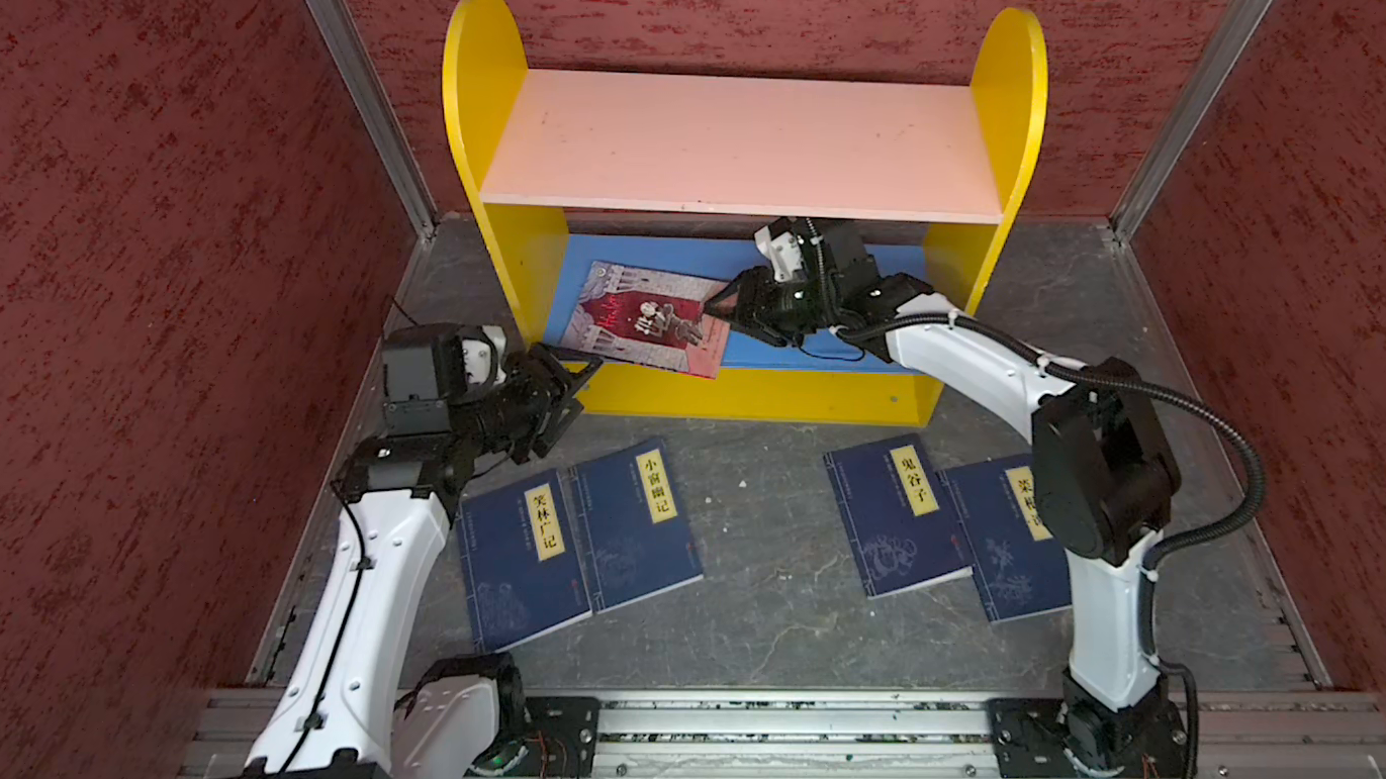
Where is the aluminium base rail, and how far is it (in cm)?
(650, 735), 76.7 cm
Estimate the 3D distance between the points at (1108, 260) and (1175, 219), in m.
0.113
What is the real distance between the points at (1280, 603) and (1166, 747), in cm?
27.6
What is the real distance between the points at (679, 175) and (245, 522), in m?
0.635
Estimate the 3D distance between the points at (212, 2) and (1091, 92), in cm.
111.3
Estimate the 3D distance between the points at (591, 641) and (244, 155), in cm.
67.1
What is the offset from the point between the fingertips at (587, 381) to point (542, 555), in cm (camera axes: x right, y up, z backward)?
-6.9, -21.5, -7.2
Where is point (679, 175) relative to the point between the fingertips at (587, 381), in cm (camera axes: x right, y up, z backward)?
10.7, 21.1, 8.3
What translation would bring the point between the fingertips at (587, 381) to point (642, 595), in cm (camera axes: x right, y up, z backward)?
5.3, -25.2, -4.7
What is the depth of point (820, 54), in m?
1.018
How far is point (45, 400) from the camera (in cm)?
58.8
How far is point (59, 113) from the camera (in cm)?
59.7
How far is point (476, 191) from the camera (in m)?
0.680
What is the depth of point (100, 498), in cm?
63.6
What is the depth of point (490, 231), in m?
0.720
